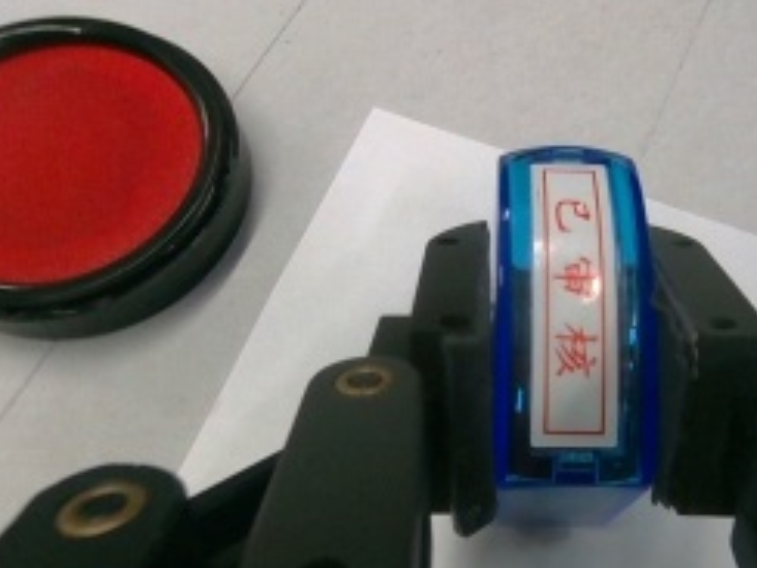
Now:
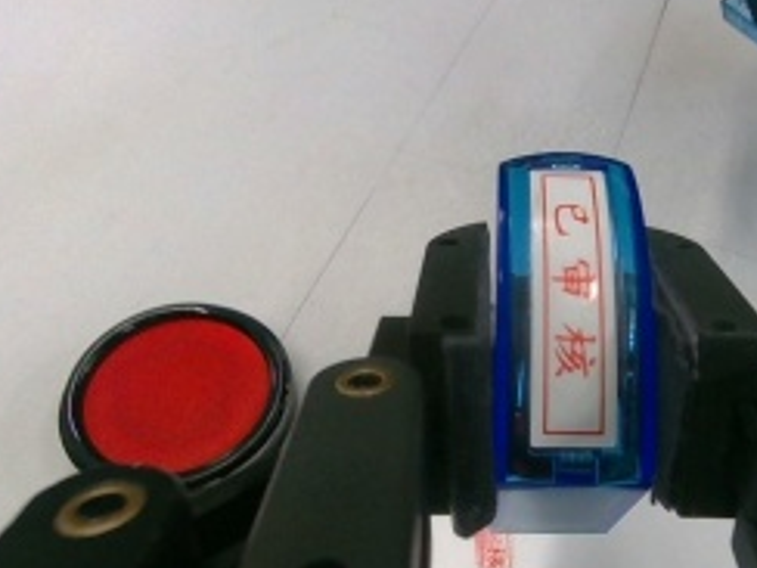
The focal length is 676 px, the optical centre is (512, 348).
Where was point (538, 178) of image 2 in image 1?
moved
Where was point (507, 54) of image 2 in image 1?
out of view
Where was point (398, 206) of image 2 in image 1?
out of view
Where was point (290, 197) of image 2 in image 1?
out of view
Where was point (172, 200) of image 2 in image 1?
out of view
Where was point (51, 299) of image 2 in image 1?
out of view
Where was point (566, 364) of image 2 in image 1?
moved
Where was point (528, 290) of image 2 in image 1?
moved
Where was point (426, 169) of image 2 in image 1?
out of view
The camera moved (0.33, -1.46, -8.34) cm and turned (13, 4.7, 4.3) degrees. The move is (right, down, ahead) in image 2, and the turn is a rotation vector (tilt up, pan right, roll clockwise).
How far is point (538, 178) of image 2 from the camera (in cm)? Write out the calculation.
Same point in image 1: it moved, so can't triangulate
Depth ≈ 10.2 cm
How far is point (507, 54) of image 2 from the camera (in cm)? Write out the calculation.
Same point in image 1: out of view, so can't triangulate
Depth ≈ 34.7 cm
